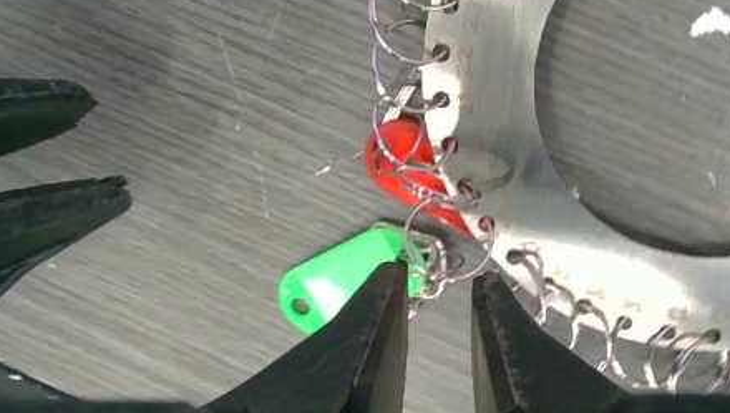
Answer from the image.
Operator: which one is more distant the point at column 299, row 252 or the point at column 397, row 5
Robot: Of the two, the point at column 299, row 252 and the point at column 397, row 5, the farther is the point at column 299, row 252.
Operator: Less than 14 in between the lens and the point at column 601, row 362? Answer yes or no.
Robot: yes
Operator: What's the depth to the point at column 525, row 385, in inches?
Robot: From where the picture was taken, the point at column 525, row 385 is about 3.3 in away.
Operator: What distance is the point at column 549, row 67 from the camera at, in inches?
Robot: As far as I can tell, the point at column 549, row 67 is 6.7 in from the camera.
Operator: How long would a straight line from the point at column 601, row 362 to the point at column 216, row 15 be, in inches?
Robot: Between the point at column 601, row 362 and the point at column 216, row 15, the distance is 5.5 in.
Operator: Checking: how far is the point at column 297, row 306 from my camera right now, in inches?
Robot: The distance between the camera and the point at column 297, row 306 comes out to 8.5 in.
Operator: What is the depth value of the point at column 216, row 15, in inches?
Robot: From where the picture was taken, the point at column 216, row 15 is about 7.5 in away.
